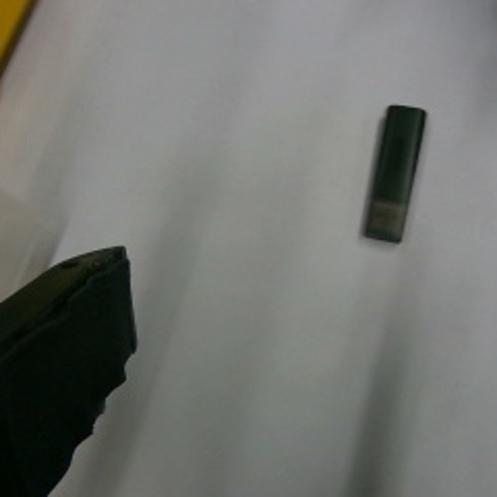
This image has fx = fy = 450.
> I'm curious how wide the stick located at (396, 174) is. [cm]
1.7 centimetres
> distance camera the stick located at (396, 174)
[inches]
7.5 inches
